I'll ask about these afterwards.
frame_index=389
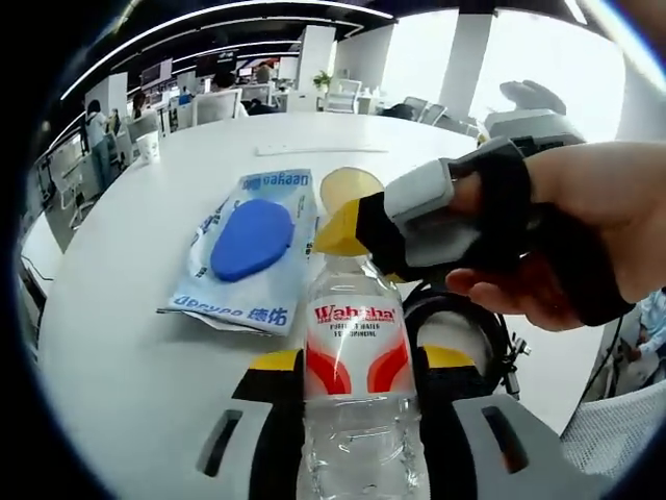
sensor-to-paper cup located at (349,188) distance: 21.1 cm
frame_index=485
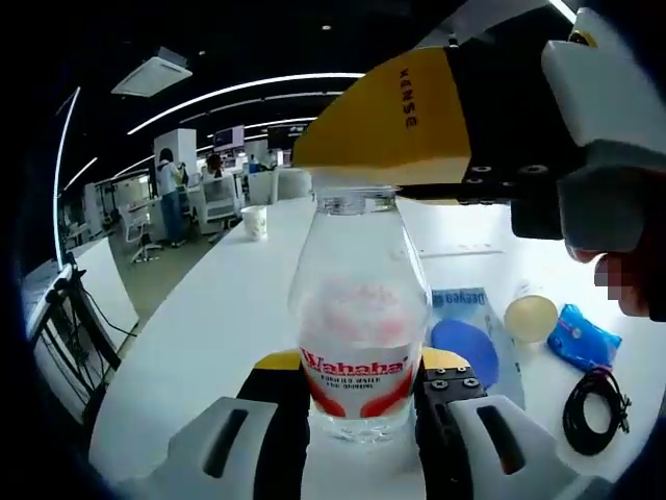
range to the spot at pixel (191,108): 273.7 cm
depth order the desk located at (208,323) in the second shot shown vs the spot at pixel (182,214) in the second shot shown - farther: the spot at pixel (182,214) in the second shot shown
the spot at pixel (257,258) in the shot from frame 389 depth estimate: 17.4 cm
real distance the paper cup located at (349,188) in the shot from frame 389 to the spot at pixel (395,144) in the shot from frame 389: 42.4 cm
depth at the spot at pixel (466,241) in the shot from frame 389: 8.6 cm
